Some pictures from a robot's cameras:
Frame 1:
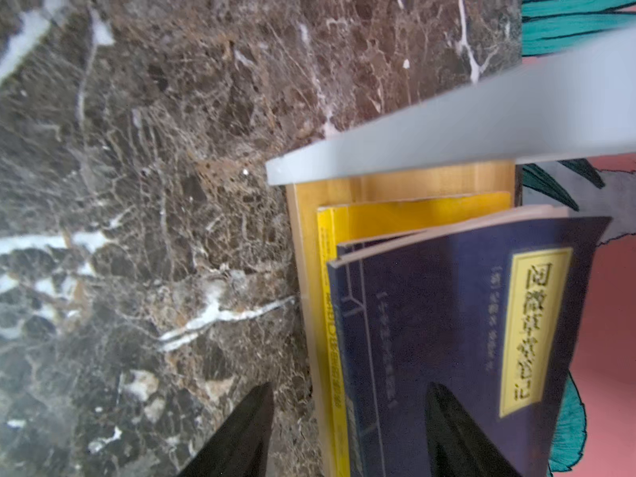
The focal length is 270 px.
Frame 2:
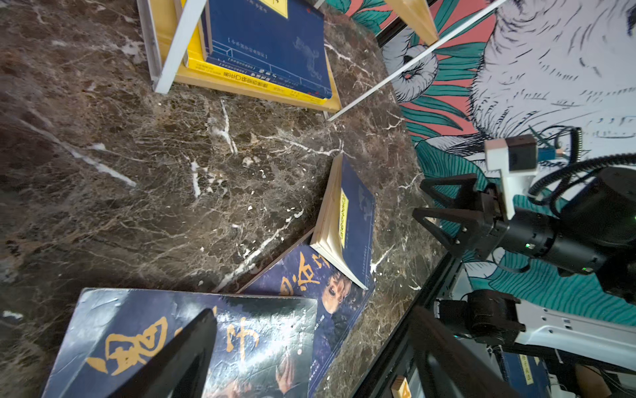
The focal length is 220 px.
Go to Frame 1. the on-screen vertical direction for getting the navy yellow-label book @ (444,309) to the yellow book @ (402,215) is up
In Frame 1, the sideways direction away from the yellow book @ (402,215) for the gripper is left.
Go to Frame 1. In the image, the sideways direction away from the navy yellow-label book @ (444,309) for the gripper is left.
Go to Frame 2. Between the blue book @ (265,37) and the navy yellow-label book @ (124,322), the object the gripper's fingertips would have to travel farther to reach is the blue book.
